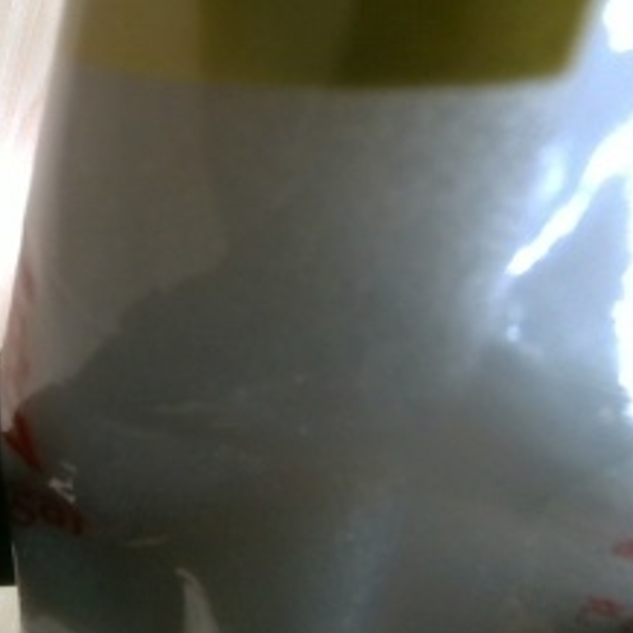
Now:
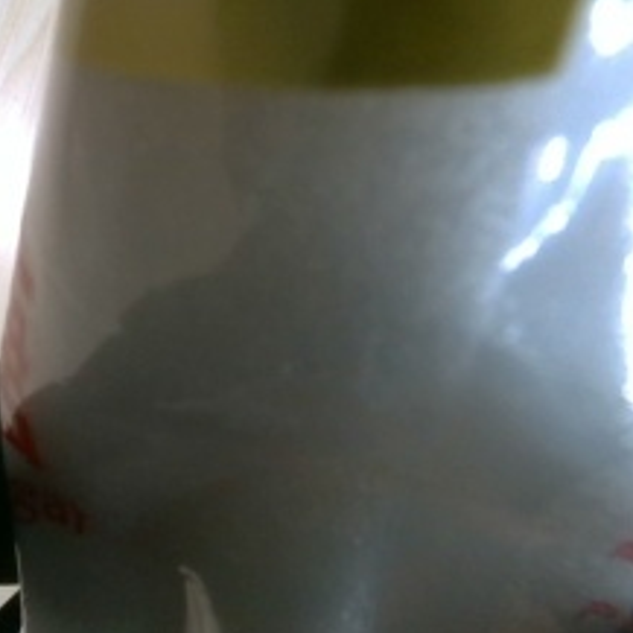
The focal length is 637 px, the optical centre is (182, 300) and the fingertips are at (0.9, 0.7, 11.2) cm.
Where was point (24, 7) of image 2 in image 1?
[32, 55]
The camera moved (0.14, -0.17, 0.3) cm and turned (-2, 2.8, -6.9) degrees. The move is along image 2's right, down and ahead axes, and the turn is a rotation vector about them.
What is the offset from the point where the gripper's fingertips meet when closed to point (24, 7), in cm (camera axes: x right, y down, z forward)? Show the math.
In image 1: (32, 55)
Lens distortion: small
With the camera's turn undone = (32, 55) rotated by (2, -2.8, 6.9) degrees = (29, 7)
Parallax in x = 29 − 24 = 5 px, too small to triangulate
Depth by eye ≈ 26.5 cm
Right of the camera = (x − centre x) × depth / focal length = (24 − 182) × 26.5 / 637 = -6.6 cm
Down from the camera = (y − centre y) × depth / focal length = (7 − 300) × 26.5 / 637 = -12.2 cm
Offset = (right, down, depth) − fingertips = (-6.6, -12.2, 26.5) − (0.9, 0.7, 11.2) = (-7.5, -12.9, 15.3) cm
Between the fingers? no
